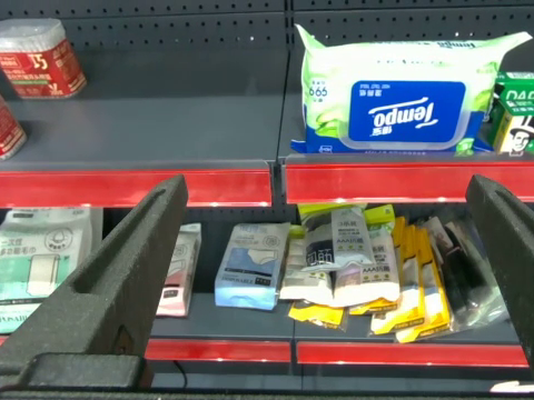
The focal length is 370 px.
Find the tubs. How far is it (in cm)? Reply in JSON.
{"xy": [31, 56], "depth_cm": 44.1}
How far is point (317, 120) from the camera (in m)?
0.323
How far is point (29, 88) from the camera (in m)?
0.474
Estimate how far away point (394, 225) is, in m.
0.744
